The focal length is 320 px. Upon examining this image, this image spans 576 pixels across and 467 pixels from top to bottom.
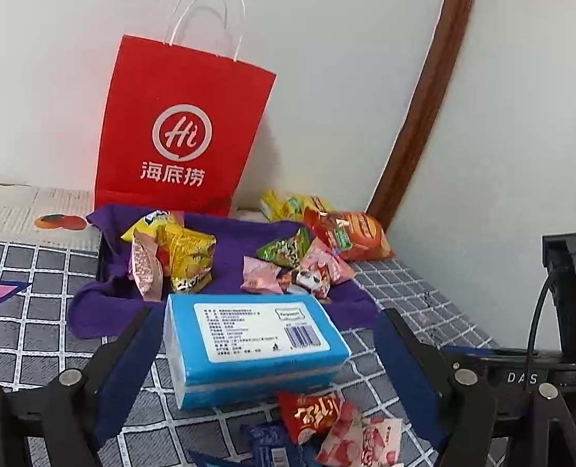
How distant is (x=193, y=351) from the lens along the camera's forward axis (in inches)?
8.71

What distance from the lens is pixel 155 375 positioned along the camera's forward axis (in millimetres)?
244

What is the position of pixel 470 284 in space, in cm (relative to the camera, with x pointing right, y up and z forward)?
(43.2, -12.1, 66.2)

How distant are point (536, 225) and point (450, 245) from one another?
0.751 ft

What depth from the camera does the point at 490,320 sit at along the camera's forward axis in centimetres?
60.9

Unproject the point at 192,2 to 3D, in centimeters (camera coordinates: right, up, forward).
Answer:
(-14.9, 37.7, 40.3)

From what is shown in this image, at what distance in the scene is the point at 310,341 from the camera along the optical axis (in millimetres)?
277

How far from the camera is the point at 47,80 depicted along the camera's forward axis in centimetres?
35.5

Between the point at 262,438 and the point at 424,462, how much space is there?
0.560 ft

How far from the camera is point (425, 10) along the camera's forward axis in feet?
2.00

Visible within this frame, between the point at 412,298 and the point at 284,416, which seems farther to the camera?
the point at 412,298

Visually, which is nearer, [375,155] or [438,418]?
[438,418]

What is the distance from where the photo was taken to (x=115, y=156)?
39.0 centimetres

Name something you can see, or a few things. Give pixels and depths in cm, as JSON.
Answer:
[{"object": "blue tissue box", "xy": [255, 342], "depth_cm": 25.4}, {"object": "red paper bag", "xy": [182, 142], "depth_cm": 42.0}, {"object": "purple cloth", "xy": [232, 240], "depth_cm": 48.9}]

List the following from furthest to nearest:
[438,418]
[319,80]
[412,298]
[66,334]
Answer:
[319,80] > [412,298] > [66,334] > [438,418]

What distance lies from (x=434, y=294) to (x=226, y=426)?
0.50 m

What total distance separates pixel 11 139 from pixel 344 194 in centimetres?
75.1

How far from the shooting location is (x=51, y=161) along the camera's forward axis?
42.7 centimetres
